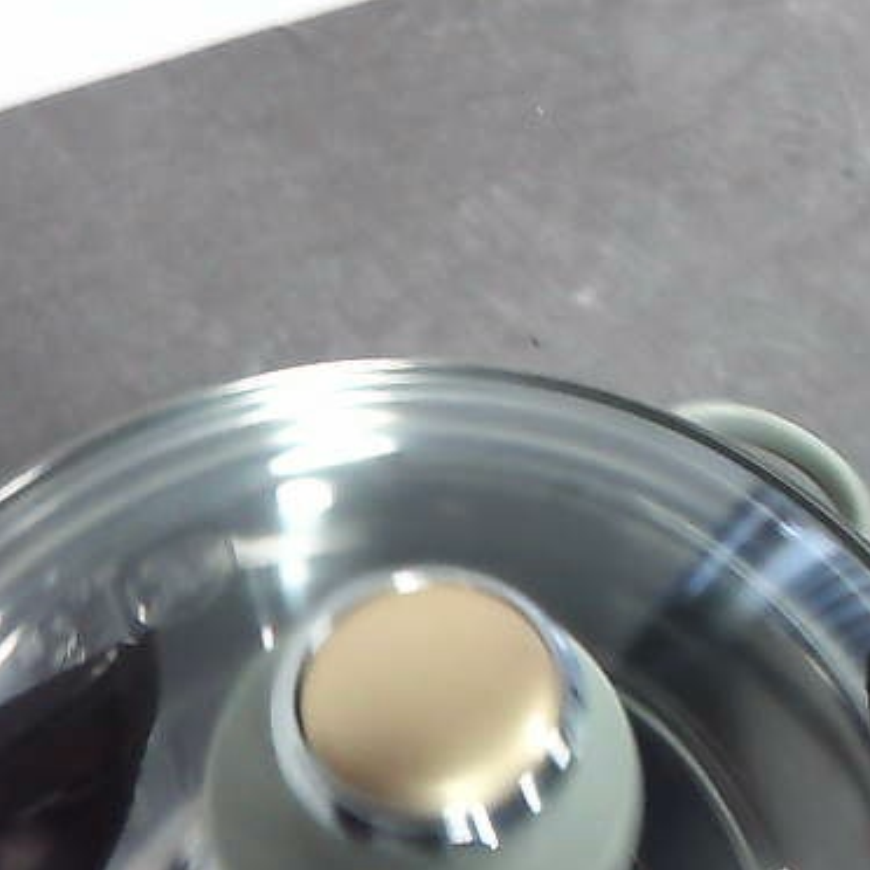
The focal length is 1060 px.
I need the distance from the fingertips to the lid seen at (213,522). Reply in plain English.
The straight-line distance between the gripper tips and the lid seen at (213,522) is 13.6 centimetres.
